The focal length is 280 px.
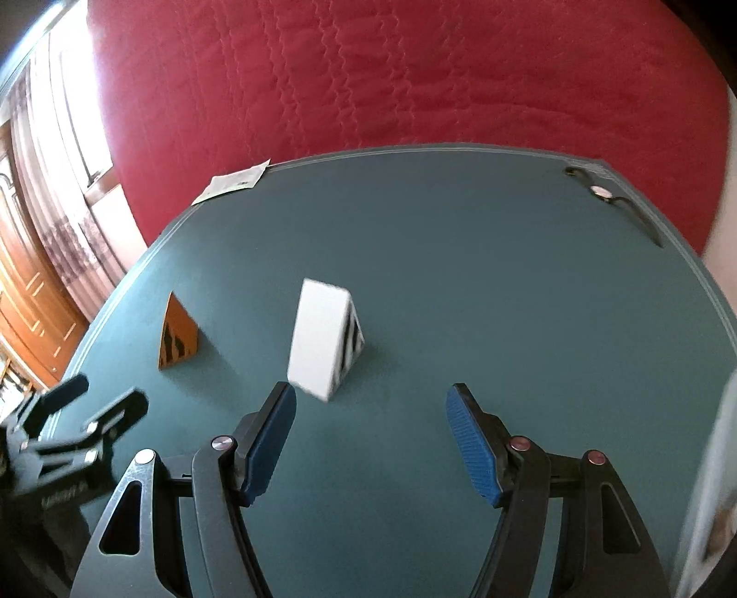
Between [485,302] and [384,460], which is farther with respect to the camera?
[485,302]

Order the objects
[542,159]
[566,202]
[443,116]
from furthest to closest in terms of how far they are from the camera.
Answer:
[443,116], [542,159], [566,202]

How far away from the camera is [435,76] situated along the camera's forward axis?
1.083 ft

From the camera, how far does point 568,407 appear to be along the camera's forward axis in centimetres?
11.4

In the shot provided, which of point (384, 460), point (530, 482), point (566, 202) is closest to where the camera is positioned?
point (530, 482)

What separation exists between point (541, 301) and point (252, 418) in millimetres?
178

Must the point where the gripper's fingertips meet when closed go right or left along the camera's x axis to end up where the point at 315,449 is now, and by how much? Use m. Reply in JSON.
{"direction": "left", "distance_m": 0.027}

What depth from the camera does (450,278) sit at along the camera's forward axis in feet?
0.625

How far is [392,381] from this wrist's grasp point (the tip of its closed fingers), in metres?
0.021

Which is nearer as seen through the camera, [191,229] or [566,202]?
[566,202]

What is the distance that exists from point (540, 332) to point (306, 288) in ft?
0.453

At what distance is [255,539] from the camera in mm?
94

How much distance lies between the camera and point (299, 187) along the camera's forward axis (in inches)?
13.78

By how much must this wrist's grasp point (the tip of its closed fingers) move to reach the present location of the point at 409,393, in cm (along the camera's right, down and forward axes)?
(2.0, 0.6, 1.0)

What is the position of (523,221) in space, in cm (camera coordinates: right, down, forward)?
(14.2, -8.2, 22.5)

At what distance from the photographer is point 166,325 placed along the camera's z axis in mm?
155

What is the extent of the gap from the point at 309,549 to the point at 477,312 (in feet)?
0.525

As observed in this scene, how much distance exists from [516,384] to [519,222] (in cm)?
16.3

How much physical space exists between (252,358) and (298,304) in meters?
0.051

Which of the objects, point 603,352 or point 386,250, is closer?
point 603,352

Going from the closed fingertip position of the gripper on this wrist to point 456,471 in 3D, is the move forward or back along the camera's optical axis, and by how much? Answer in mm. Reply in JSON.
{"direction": "back", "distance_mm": 21}

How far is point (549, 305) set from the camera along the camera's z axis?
0.160 m

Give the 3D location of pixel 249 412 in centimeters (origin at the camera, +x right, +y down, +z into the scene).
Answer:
(-6.8, 5.8, 14.4)

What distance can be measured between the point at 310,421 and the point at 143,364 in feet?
0.554

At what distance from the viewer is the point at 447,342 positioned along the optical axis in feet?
0.513

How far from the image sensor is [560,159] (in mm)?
332

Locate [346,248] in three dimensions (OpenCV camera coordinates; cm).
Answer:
(-1.8, -5.2, 23.3)
